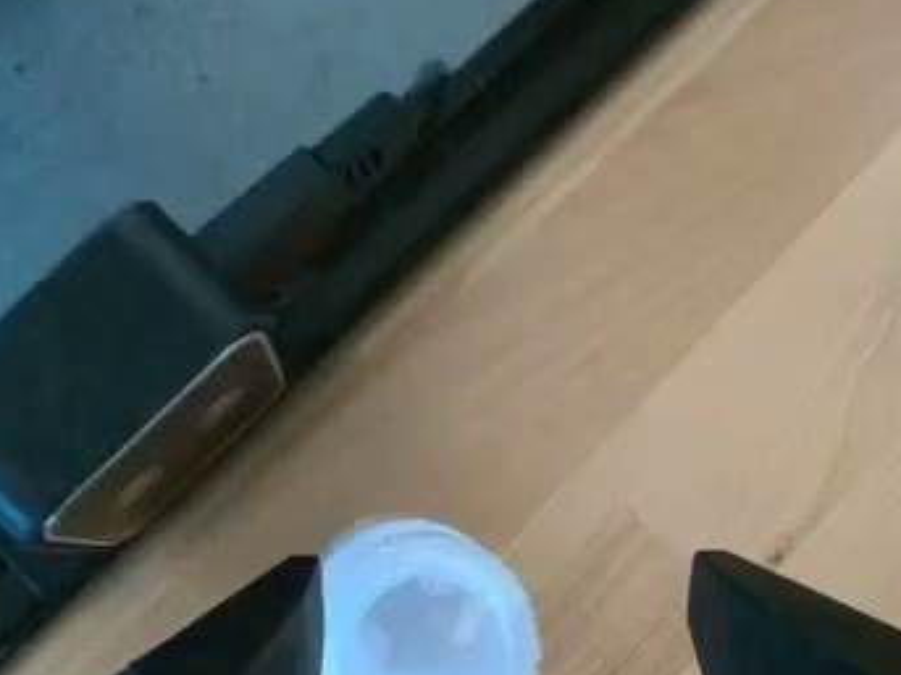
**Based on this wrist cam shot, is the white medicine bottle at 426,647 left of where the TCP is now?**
Yes

